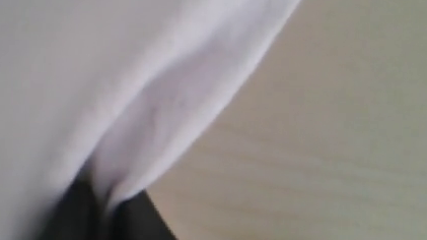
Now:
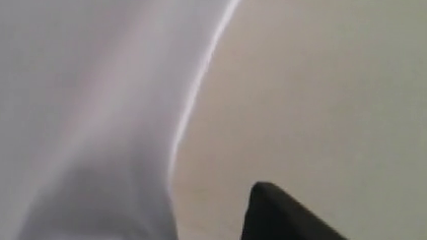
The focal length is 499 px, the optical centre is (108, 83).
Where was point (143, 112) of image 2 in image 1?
out of view
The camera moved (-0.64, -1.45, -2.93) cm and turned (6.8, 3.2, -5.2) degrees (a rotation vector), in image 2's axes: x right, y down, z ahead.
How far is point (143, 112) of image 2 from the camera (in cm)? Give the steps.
In image 1: out of view, so can't triangulate
Estimated depth ≈ 13.8 cm
